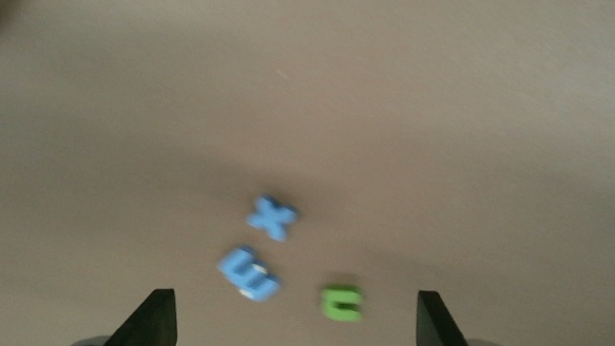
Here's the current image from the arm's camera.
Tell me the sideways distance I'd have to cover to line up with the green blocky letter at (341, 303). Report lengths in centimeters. The side offset from the fingertips to the green blocky letter at (341, 303) works out to 2.3 centimeters right.
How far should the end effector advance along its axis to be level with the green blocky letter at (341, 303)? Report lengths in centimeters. Looking down the gripper's axis, the fingertips are behind the green blocky letter at (341, 303) by 11.6 centimeters.
